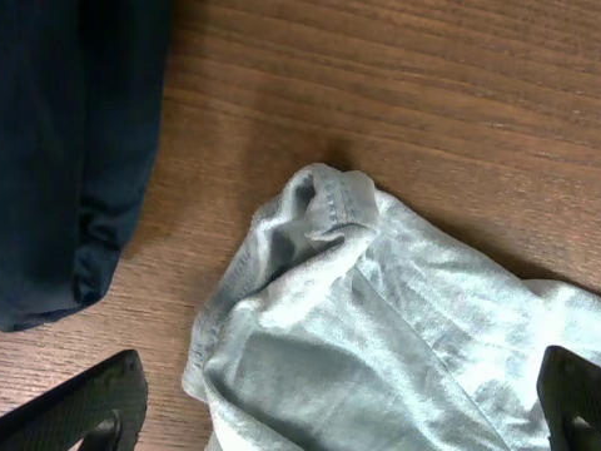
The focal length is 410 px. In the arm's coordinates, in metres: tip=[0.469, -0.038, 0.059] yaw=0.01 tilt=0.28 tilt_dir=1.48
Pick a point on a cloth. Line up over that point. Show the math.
Cloth: pixel (373, 337)
Going straight down, the gripper lands at: (339, 287)
Error right in the picture ≈ 0.014 m
Error up in the picture ≈ -0.022 m
Picture right, in the arm's axes = (cos(yaw), sin(yaw)) = (cos(0.01), sin(0.01)) = (1.000, 0.010)
Picture up, in the arm's axes = (-sin(yaw), cos(yaw)) = (-0.010, 1.000)
Move = error right × picture right + error up × picture up = 0.014 × (1.000, 0.010) + (-0.022) × (-0.010, 1.000) = (0.014, -0.022) m
Goal = tip + move = (0.469, -0.038) + (0.014, -0.022) = (0.483, -0.060) m
Length of the move = √(0.014² + (-0.022)²) = 0.026 m
Lined up before moving (within 0.02 m)? 0.026 ≥ 0.02, so no
